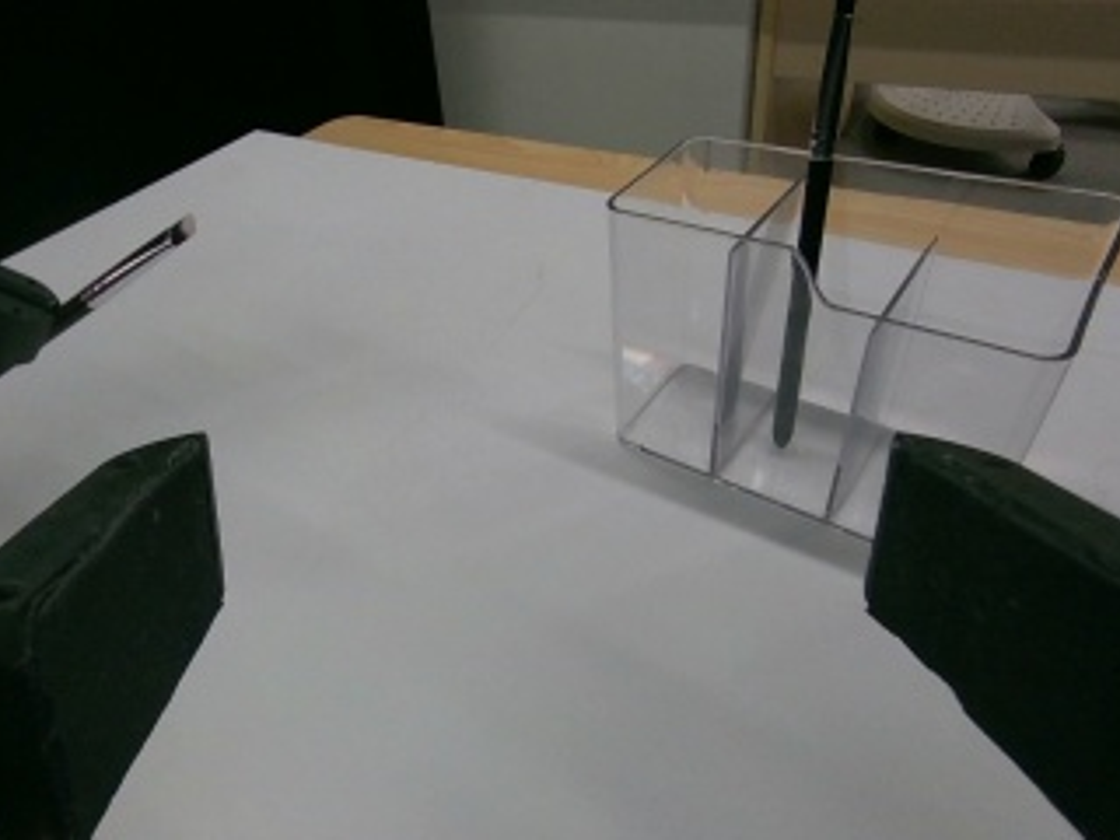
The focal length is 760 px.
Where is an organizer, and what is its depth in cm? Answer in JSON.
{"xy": [957, 278], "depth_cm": 23.4}
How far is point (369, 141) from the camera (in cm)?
64.2
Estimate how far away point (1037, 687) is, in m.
0.074
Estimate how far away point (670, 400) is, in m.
0.269
